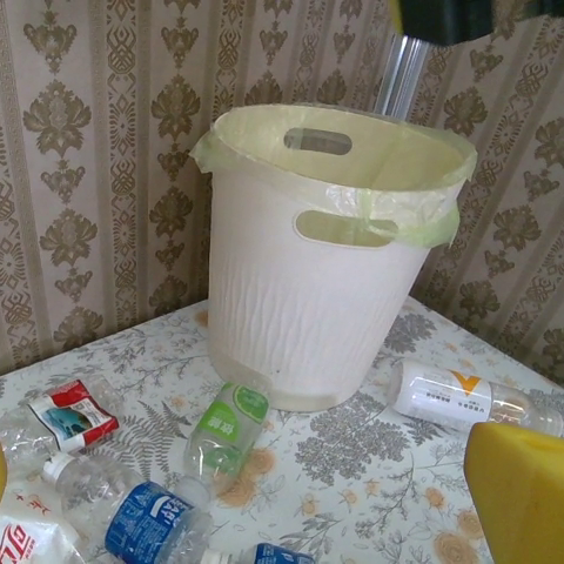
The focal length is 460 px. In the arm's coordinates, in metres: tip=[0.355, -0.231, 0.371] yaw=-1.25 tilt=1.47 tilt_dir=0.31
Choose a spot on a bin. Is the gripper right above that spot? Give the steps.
Bin: pixel (313, 295)
Spot straight below the gripper: below the picture
Offset right in the picture ~ 0.101 m
Offset up in the picture ~ 0.314 m
Picture right, in the arm's axes = (cos(yaw), sin(yaw)) = (cos(-1.25), sin(-1.25)) = (0.315, -0.949)
Picture up, in the arm's axes = (-sin(yaw), cos(yaw)) = (0.949, 0.315)
Move = offset right * picture right + offset up * picture up = 0.101 * (0.315, -0.949) + 0.314 * (0.949, 0.315) = (0.330, 0.003) m
Target = tip + move = (0.355, -0.231) + (0.330, 0.003) = (0.685, -0.228) m
Distance to move = sqrt(0.330**2 + 0.003**2) = 0.330 m
Lined up (within 0.02 m)? 0.330 >= 0.02, so no
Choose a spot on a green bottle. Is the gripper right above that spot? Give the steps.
Green bottle: pixel (228, 425)
Spot straight below the gripper: below the picture
Offset right in the picture ~ 0.028 m
Offset up in the picture ~ 0.252 m
Picture right, in the arm's axes = (cos(yaw), sin(yaw)) = (cos(-1.25), sin(-1.25)) = (0.315, -0.949)
Picture up, in the arm's axes = (-sin(yaw), cos(yaw)) = (0.949, 0.315)
Move = offset right * picture right + offset up * picture up = 0.028 * (0.315, -0.949) + 0.252 * (0.949, 0.315) = (0.248, 0.053) m
Target = tip + move = (0.355, -0.231) + (0.248, 0.053) = (0.603, -0.178) m
Distance to move = sqrt(0.248**2 + 0.053**2) = 0.254 m
Lined up (within 0.02 m)? 0.254 >= 0.02, so no
